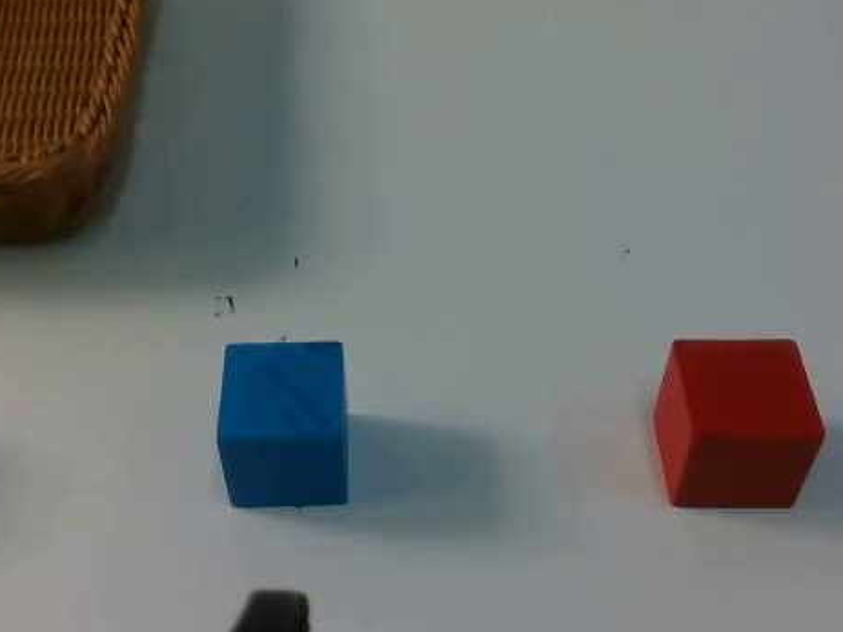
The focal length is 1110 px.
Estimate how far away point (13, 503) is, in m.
0.470
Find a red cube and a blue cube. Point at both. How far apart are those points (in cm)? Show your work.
Red cube: at (738, 421), depth ≈ 42.0 cm
Blue cube: at (284, 421), depth ≈ 42.9 cm
Gap in the image plane ≈ 17.1 cm
Depth gap = 42.9 − 42.0 = 0.9 cm
Total distance = √(gap in the image plane² + depth gap²) = √(17.1² + 0.9²) = 17.1 cm
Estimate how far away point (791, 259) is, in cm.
54.9
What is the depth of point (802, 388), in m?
0.429
